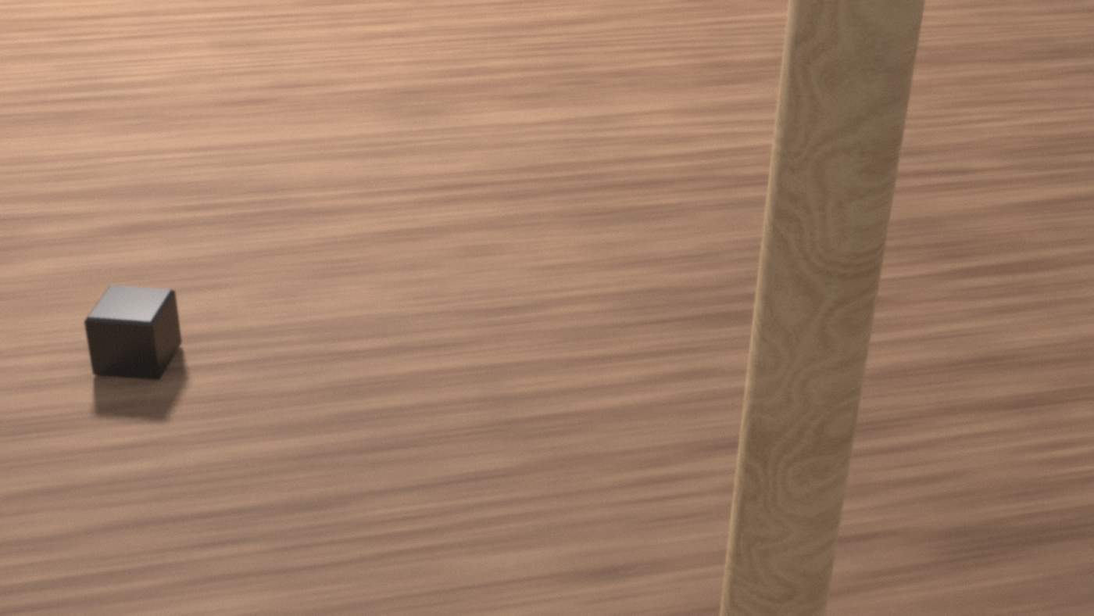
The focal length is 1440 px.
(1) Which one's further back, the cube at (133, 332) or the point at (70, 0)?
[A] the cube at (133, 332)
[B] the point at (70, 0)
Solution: B
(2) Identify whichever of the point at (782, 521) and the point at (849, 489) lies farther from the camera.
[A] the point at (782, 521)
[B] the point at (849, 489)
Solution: B
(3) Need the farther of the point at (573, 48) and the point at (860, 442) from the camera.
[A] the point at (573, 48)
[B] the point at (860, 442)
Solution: A
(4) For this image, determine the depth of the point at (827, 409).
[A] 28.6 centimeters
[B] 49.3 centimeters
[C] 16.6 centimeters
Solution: A
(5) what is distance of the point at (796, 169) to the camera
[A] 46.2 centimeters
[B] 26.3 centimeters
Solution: B
